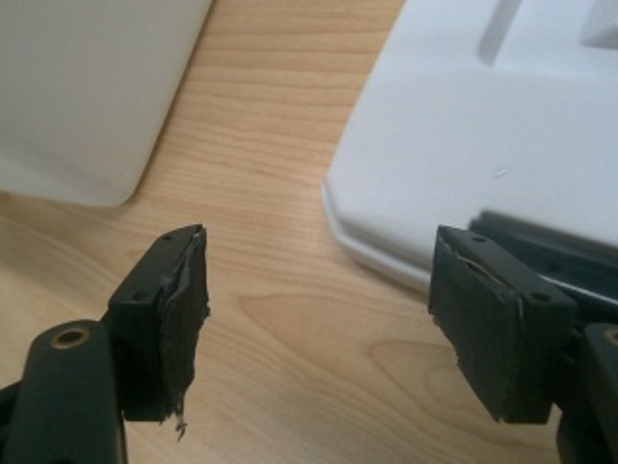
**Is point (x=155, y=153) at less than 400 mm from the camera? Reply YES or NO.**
YES

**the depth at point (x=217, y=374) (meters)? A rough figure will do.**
It's roughly 0.17 m from the lens.

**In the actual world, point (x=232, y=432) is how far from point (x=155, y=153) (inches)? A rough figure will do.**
That's roughly 6 in.

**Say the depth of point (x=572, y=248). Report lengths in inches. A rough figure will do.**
Somewhere near 4 in.

